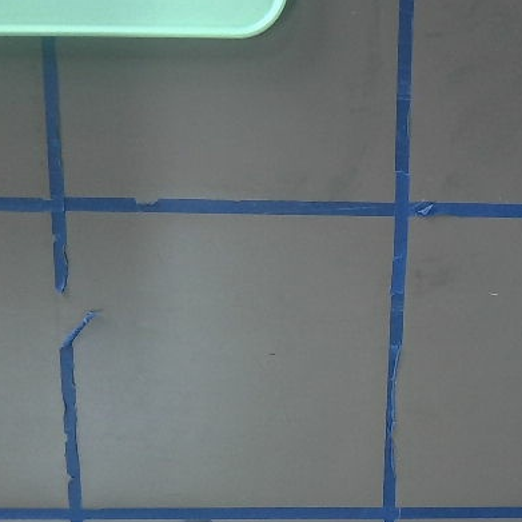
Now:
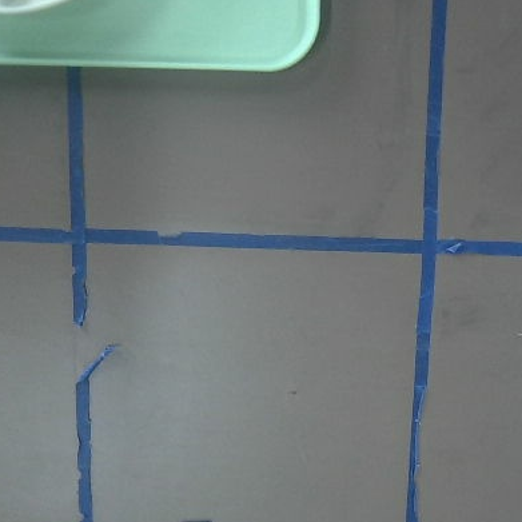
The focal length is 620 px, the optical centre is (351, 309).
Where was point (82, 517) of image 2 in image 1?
[69, 478]
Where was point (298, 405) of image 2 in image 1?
[277, 366]
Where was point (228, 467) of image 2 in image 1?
[211, 428]
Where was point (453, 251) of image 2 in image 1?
[424, 213]
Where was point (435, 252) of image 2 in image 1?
[408, 215]
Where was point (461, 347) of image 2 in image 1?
[434, 308]
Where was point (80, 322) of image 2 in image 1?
[62, 289]
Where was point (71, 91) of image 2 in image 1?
[46, 61]
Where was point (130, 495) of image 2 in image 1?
[116, 457]
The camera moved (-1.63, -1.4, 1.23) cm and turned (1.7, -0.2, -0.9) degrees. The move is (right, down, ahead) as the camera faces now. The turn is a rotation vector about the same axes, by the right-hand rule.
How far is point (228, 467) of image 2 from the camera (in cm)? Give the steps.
In image 1: (211, 428)
Lens distortion: small
Without the rotation = (211, 428) rotated by (-1.7, 0.2, 0.9) degrees = (210, 445)
Parallax in y = 445 − 467 = -22 px
Pixels from centre = 445 − 309 = 136 px
Depth = (focal length × move down − pixels from centre × move ahead) / parallax = (620 × (-1.4) − 136 × 1.23) / (-22) = (-868 − 167.28) / (-22) = -1035.28 / (-22) = 47.1 cm
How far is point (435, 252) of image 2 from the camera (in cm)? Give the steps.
In image 1: (408, 215)
Lens distortion: small
Without the rotation = (408, 215) rotated by (-1.7, 0.2, 0.9) degrees = (411, 235)
Parallax in x = 411 − 435 = -24 px
Pixels from centre = 411 − 351 = 60 px
Depth = (focal length × move right − pixels from centre × move ahead) / parallax = (620 × (-1.63) − 60 × 1.23) / (-24) = (-1010.6 − 73.8) / (-24) = -1084.4 / (-24) = 45.2 cm
